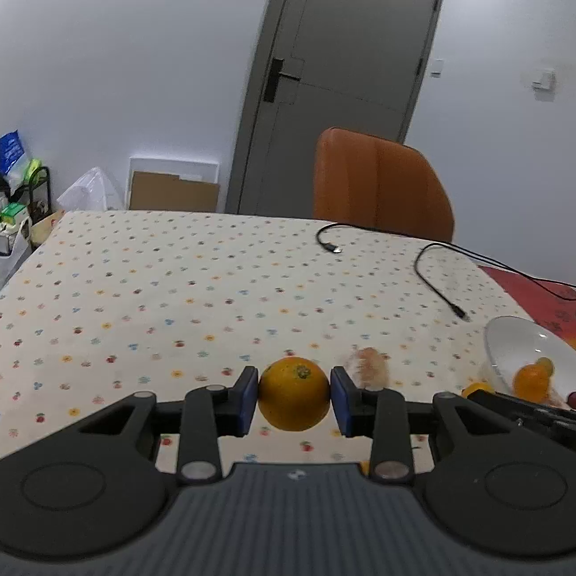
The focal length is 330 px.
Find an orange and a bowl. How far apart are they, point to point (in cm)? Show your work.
Orange: at (293, 391), depth ≈ 12.6 cm
Bowl: at (515, 343), depth ≈ 32.6 cm
Offset in the image plane ≈ 26.1 cm
Depth offset = 32.6 - 12.6 = 20.0 cm
Straight-line distance = √(offset in the image plane² + depth offset²) = √(26.1² + 20.0²) = 32.9 cm
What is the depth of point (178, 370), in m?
0.227
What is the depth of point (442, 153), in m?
1.350
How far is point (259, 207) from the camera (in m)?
1.704
